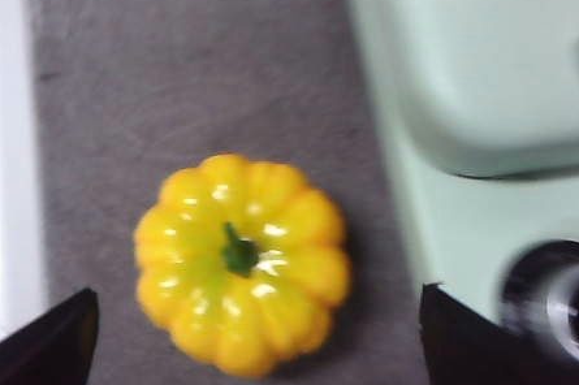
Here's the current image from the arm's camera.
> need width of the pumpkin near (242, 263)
Best guess: 78 mm.
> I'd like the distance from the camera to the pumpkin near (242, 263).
Approximately 200 mm.
